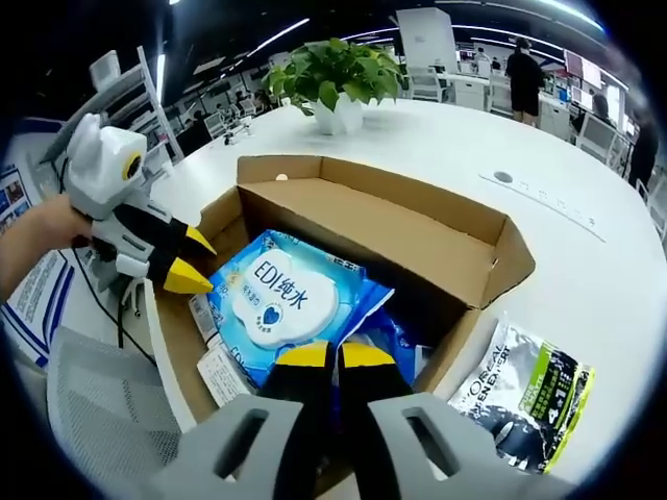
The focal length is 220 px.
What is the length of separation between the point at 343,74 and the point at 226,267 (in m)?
0.508

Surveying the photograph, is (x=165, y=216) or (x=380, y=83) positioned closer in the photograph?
(x=165, y=216)

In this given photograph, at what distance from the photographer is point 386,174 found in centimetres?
28.0

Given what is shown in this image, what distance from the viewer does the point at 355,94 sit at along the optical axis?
1.443ft

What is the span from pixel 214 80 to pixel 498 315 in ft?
23.536

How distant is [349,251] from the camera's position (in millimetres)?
157

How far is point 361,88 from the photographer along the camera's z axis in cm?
44.1

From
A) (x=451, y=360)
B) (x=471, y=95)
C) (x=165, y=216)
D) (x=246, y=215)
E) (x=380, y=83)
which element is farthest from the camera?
(x=471, y=95)

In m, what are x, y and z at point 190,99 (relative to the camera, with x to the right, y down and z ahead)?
(-4.028, -4.110, 4.107)

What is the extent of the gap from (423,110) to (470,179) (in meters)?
0.529

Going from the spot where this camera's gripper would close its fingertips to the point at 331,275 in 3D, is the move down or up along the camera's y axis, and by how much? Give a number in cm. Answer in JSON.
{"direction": "up", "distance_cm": 3.3}

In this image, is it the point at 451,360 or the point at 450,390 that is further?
the point at 450,390

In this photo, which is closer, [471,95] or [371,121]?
[371,121]

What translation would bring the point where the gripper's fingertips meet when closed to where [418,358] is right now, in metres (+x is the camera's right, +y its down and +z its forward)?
(0.043, 0.018, -0.006)

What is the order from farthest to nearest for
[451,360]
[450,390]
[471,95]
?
1. [471,95]
2. [450,390]
3. [451,360]

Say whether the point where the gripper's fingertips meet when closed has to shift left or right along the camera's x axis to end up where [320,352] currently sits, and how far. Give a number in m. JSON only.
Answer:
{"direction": "left", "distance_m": 0.018}

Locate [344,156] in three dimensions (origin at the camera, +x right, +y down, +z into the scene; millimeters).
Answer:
(22, -198, 458)

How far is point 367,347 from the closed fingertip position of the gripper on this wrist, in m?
0.028

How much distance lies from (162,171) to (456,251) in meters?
2.351

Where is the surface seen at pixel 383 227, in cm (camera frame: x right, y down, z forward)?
(4.2, -1.6, 18.7)

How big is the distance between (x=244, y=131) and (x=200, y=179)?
453 mm

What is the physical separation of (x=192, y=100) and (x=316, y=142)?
653.4 cm

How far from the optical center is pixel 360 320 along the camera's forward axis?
0.130 metres

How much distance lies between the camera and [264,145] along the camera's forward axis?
27.45 inches

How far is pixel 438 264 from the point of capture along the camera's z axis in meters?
0.136

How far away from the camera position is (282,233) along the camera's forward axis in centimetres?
20.8

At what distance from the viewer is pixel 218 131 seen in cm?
432.2
